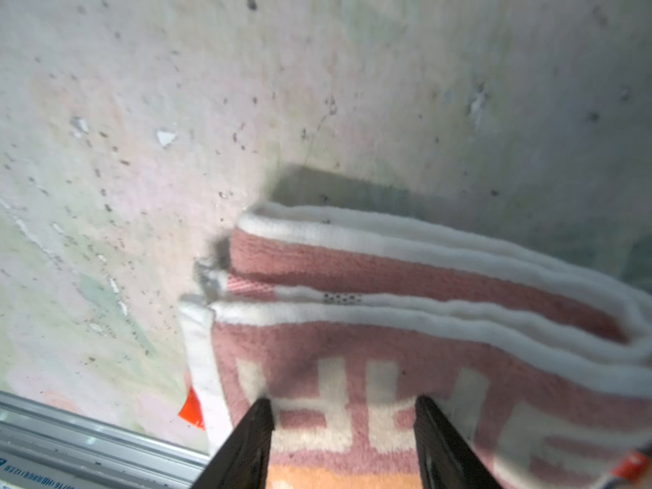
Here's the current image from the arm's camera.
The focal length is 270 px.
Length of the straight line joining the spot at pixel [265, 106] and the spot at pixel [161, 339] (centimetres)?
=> 11.5
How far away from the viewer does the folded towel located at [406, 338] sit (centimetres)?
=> 7.5
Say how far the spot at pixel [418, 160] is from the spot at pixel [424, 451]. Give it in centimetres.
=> 8.1
